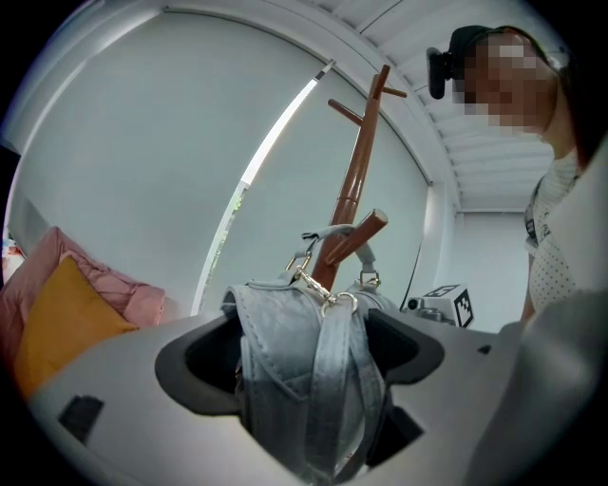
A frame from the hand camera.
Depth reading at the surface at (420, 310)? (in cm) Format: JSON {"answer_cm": 18.0}
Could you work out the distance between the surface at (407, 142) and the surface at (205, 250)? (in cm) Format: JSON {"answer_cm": 181.4}
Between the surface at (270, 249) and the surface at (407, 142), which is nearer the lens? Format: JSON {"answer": "surface at (270, 249)"}
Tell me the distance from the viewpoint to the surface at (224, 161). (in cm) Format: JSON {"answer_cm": 47.8}
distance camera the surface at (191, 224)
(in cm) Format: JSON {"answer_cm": 44.2}
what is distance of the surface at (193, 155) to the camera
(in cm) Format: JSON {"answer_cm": 41.9}
